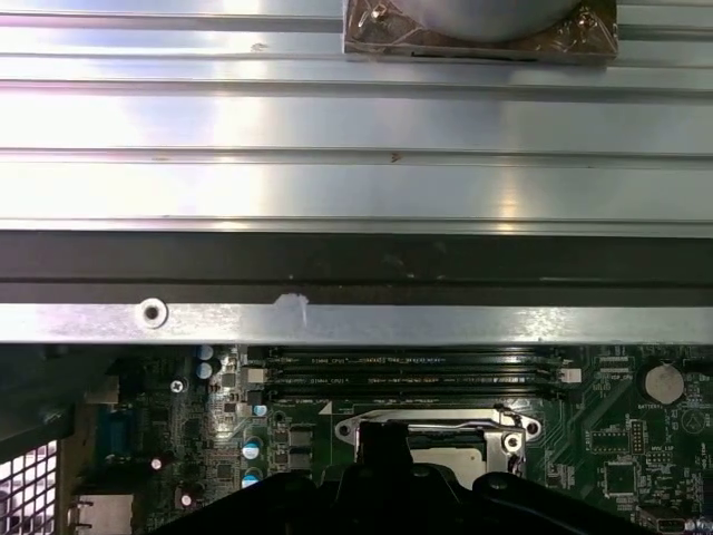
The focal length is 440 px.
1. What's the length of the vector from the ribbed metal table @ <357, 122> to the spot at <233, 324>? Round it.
21 centimetres.
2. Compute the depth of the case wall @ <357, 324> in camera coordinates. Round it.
7 centimetres.
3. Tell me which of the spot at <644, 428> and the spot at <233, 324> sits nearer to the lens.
The spot at <233, 324>.
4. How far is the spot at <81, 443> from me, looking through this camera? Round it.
19 centimetres.
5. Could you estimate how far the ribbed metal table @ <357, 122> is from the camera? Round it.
26 centimetres.
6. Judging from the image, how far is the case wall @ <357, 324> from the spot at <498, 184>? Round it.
21 centimetres.
